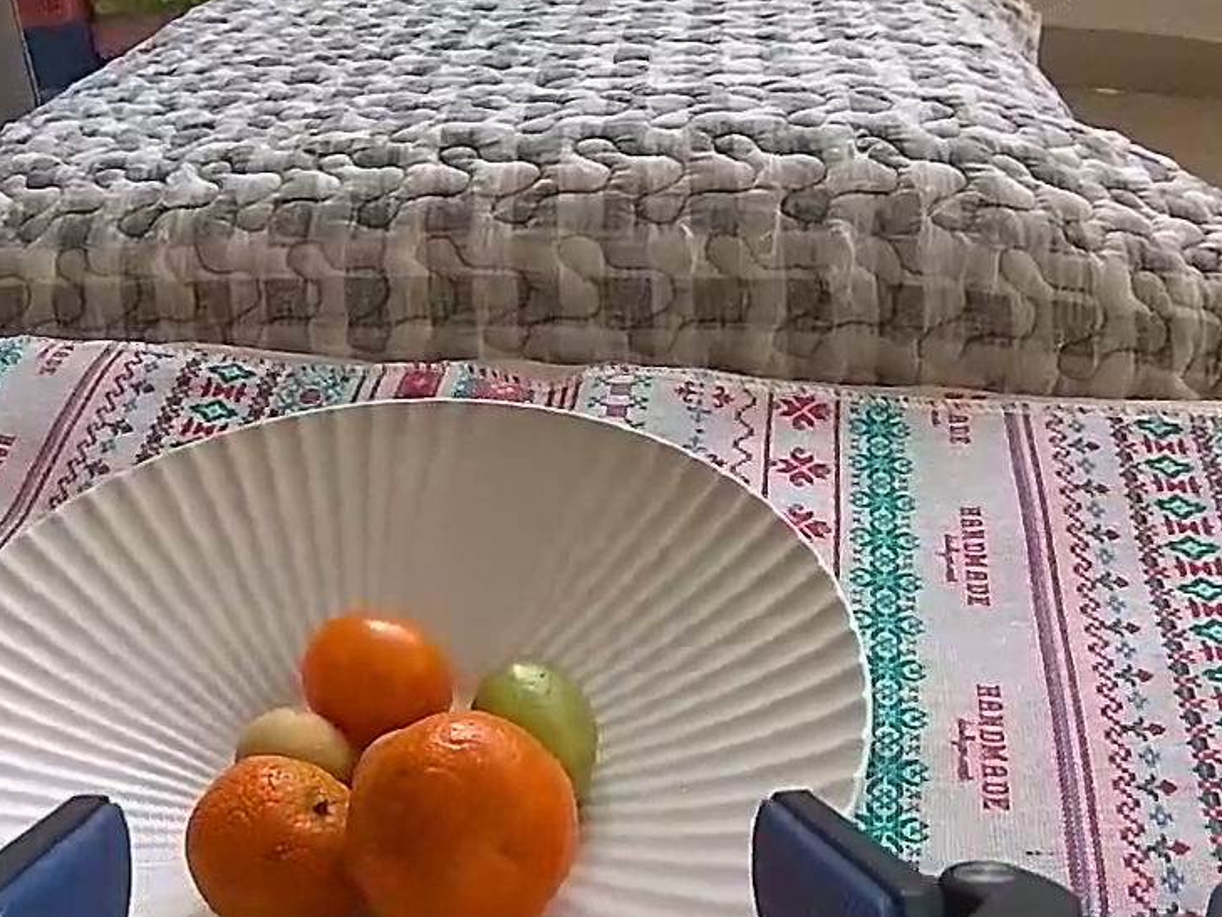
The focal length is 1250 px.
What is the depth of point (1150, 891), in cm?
21.6
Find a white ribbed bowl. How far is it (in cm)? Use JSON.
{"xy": [111, 652], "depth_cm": 29.2}
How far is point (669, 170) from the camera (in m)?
0.413
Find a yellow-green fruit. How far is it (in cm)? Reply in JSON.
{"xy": [305, 735], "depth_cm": 25.7}
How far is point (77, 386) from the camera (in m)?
0.416
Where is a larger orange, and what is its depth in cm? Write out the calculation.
Pixel: (465, 825)
Edges: (347, 828), (577, 828)
Size in the image = 577 - 347 = 230 px
Real size ~ 4.0 cm
Distance from the camera = focal length * real size / size in the image = 1250 * 4.0 / 230 = 21.7 cm
